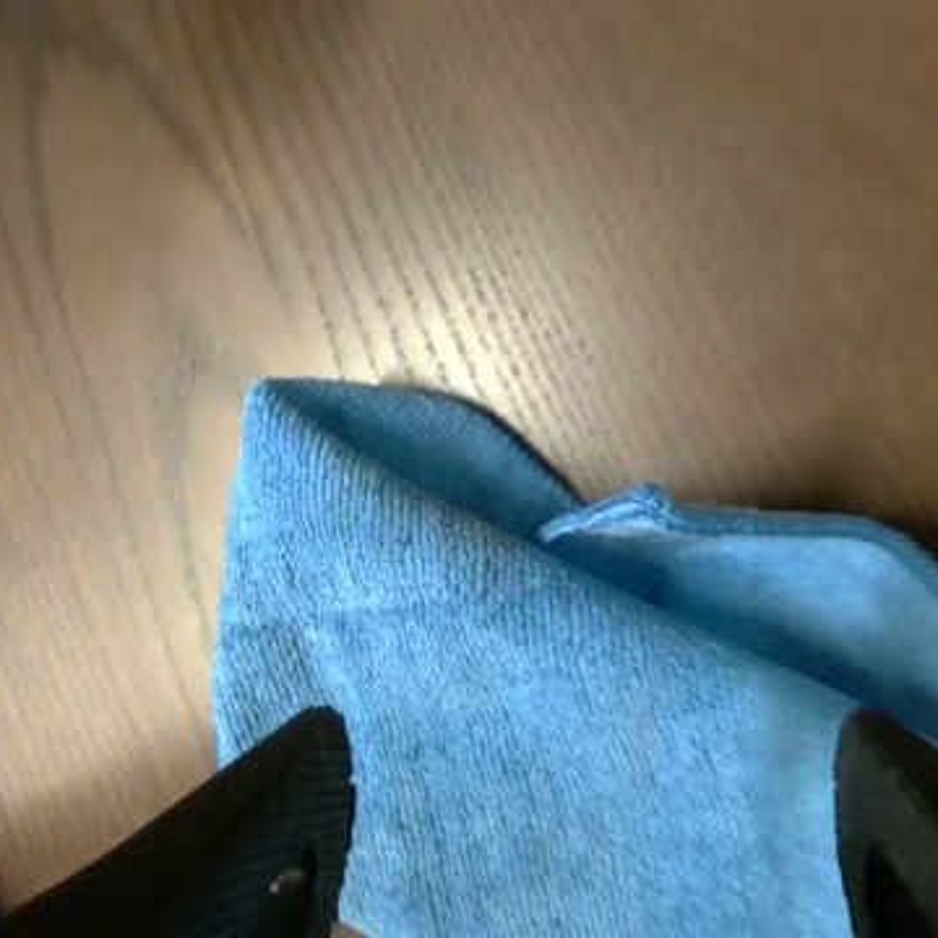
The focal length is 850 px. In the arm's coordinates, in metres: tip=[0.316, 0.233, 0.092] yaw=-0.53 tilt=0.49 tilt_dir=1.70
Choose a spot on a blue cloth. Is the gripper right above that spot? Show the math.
Blue cloth: at (595, 665)
Spot straight below the gripper: (716, 608)
Offset right in the image: about -0.022 m
Offset up in the image: about -0.010 m
Image right, in the arm's axes = (cos(yaw), sin(yaw)) = (cos(-0.53), sin(-0.53)) = (0.863, -0.506)
Image up, in the arm's axes = (-sin(yaw), cos(yaw)) = (0.506, 0.863)
Move = offset right * image right + offset up * image up = -0.022 * (0.863, -0.506) + (-0.010) * (0.506, 0.863) = (-0.024, 0.003) m
New position = tip + move = (0.316, 0.233) + (-0.024, 0.003) = (0.292, 0.236) m
Length of the move = sqrt((-0.024)^2 + 0.003^2) = 0.024 m
Lined up (within 0.02 m)? 0.024 >= 0.02, so no
